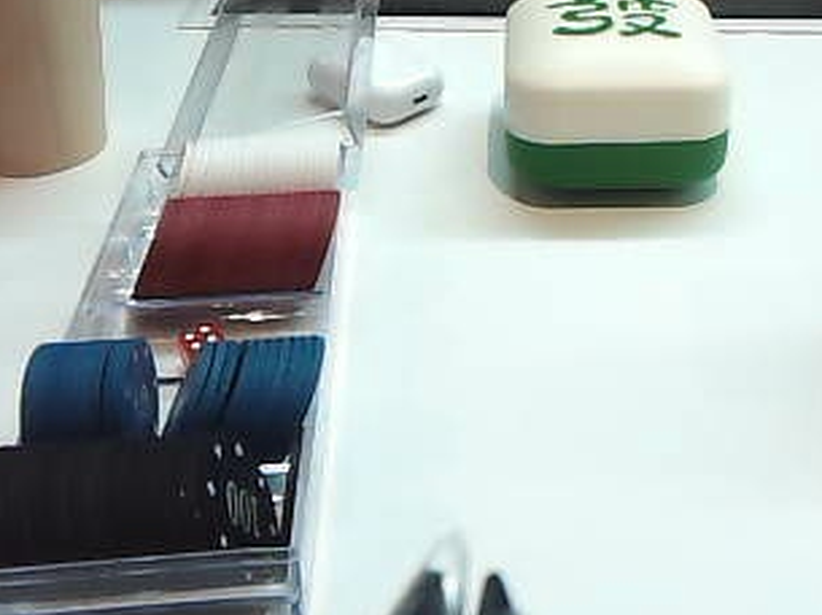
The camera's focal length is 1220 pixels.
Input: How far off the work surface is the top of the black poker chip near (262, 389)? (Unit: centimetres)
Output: Its top is 3.6 cm up.
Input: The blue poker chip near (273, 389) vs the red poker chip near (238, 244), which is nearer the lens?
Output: It looks like the blue poker chip is nearer.
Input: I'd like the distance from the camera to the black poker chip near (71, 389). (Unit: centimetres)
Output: Around 31.2 cm.
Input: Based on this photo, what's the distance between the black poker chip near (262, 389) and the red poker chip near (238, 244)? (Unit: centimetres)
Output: They're about 7.9 cm apart.
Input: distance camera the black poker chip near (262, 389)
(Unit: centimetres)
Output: About 32.1 cm.
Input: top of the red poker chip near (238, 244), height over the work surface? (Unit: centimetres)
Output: It reaches 3.5 cm.
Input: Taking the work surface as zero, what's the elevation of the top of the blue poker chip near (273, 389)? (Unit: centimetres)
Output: Its top is 3.6 cm up.
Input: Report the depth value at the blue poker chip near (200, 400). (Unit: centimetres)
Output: The camera is 32.0 cm from the blue poker chip near (200, 400).
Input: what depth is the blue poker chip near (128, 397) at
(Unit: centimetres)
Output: 31.4 cm from the camera.
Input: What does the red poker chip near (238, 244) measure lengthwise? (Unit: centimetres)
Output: My estimate is 5.7 cm.
